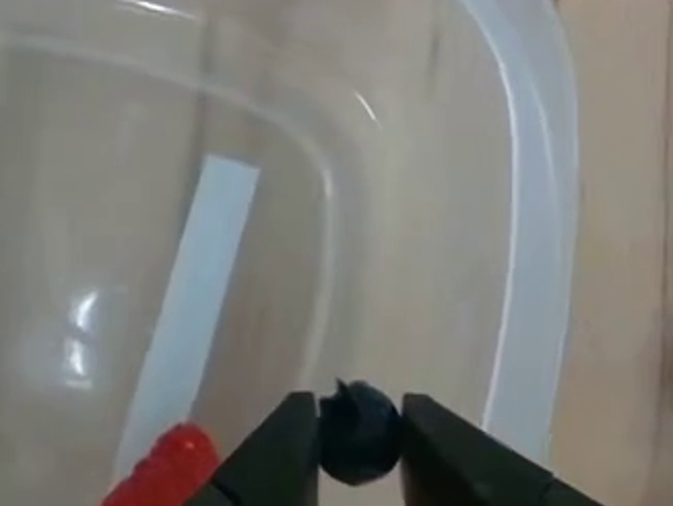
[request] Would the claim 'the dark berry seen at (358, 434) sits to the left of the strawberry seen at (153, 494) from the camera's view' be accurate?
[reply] No.
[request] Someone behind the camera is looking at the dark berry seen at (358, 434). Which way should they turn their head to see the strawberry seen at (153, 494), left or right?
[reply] Left.
